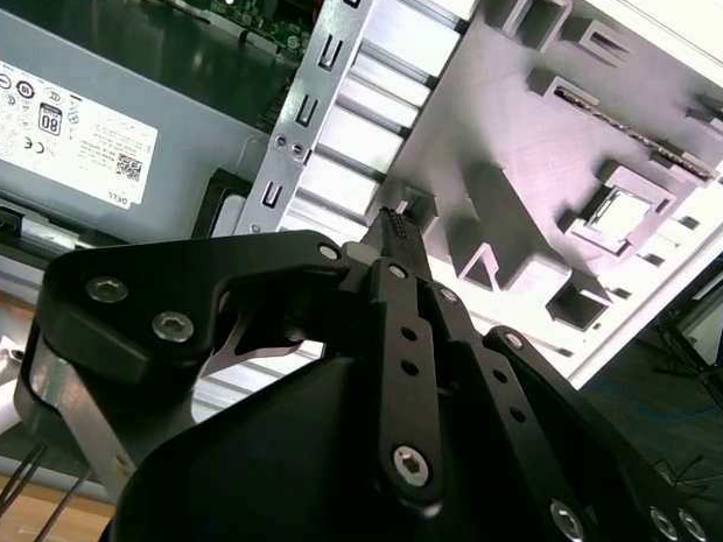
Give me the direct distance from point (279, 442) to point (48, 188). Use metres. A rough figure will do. 0.20 m
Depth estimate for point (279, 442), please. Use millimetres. 68 mm
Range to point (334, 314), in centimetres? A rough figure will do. 12 cm
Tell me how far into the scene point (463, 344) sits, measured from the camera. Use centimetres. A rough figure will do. 11 cm
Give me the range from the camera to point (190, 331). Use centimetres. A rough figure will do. 8 cm
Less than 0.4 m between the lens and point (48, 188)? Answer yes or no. Yes
